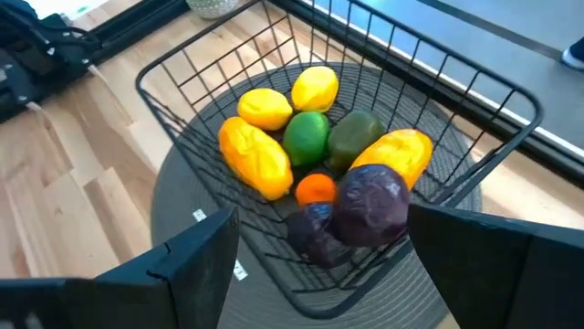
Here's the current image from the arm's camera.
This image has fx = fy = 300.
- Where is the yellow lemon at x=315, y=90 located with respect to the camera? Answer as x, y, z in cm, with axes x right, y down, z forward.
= (2.0, -8.9, 35.2)
